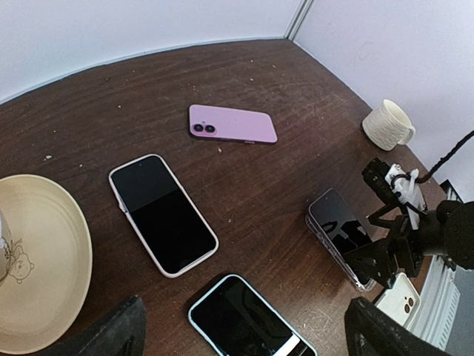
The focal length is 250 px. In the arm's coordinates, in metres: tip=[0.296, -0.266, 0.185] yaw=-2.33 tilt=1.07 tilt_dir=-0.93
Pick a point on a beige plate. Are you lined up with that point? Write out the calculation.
Beige plate: pixel (43, 289)
Spot straight below the gripper: (196, 328)
Offset right in the picture ≈ -0.170 m
Offset up in the picture ≈ 0.008 m
Picture right, in the arm's axes = (cos(yaw), sin(yaw)) = (cos(-2.33), sin(-2.33)) = (-0.688, -0.725)
Picture up, in the arm's axes = (-sin(yaw), cos(yaw)) = (0.725, -0.688)
Move = offset right · picture right + offset up · picture up = -0.170 · (-0.688, -0.725) + 0.008 · (0.725, -0.688) = (0.123, 0.118) m
Goal = tip + move = (0.296, -0.266) + (0.123, 0.118) = (0.419, -0.148) m
Length of the move = √(0.123² + 0.118²) = 0.170 m
Lined up (within 0.02 m)? 0.170 ≥ 0.02, so no
